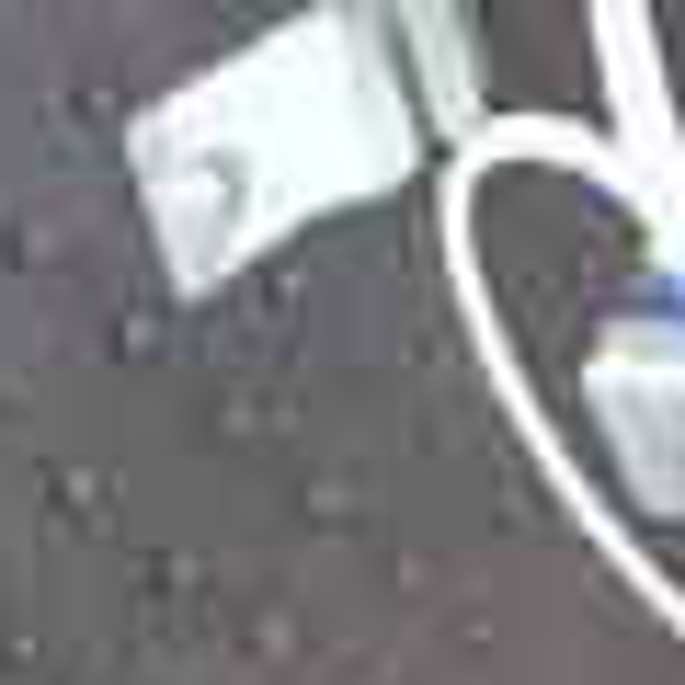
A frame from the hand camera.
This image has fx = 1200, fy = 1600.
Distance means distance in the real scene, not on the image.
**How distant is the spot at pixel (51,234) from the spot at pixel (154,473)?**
My estimate is 40mm.

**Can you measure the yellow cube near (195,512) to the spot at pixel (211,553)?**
I don't see a yellow cube.

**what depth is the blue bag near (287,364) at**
I can't answer that: there isn't a blue bag in the photo.

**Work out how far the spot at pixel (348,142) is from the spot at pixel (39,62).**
That's roughly 61mm.

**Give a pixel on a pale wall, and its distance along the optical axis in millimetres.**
I can't tell, because I don't see any pale wall.

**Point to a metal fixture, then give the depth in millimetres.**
(302,119), 244mm

